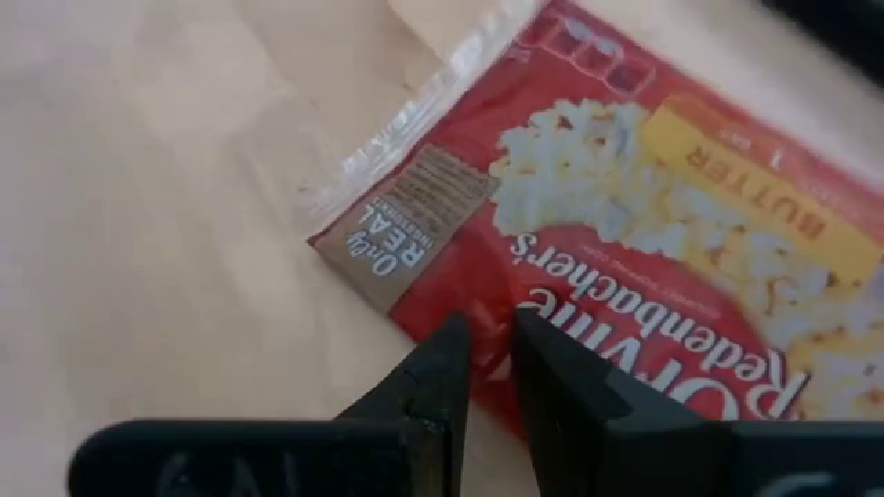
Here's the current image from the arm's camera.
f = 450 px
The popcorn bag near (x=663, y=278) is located 0.045 m from the end effector's fingertips.
